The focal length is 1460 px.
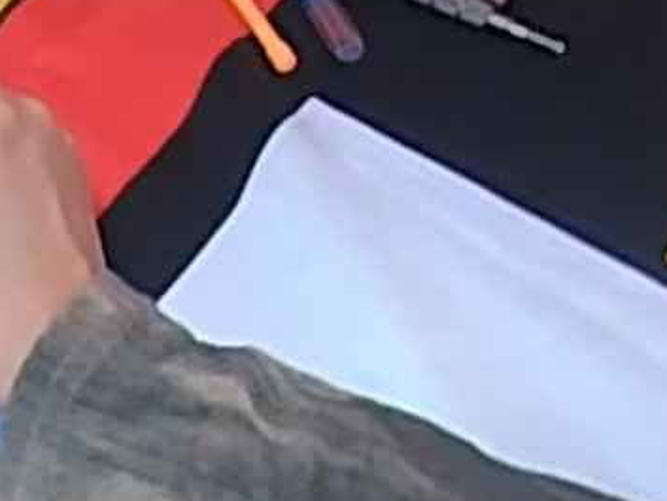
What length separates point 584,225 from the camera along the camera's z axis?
517 millimetres

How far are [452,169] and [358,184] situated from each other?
0.037m

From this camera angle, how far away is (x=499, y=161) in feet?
1.752

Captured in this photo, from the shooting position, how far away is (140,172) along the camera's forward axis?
512 mm

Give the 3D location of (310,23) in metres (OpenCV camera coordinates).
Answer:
(-0.009, -0.087, 0.561)

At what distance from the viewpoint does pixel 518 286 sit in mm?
490

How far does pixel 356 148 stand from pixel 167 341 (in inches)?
5.75

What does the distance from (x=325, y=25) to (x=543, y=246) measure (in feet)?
0.406

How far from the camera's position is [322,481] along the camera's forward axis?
15.00 inches

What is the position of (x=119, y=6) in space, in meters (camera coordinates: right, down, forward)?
(-0.082, -0.094, 0.557)

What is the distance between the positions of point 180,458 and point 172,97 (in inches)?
7.22

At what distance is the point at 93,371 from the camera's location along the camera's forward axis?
39.0 cm

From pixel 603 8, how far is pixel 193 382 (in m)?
0.285

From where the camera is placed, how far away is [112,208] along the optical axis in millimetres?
502

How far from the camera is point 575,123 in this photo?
0.552 meters

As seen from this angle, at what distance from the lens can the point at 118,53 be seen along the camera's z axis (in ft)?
1.776

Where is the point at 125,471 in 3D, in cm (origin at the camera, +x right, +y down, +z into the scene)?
(-5.5, 5.9, 39.0)
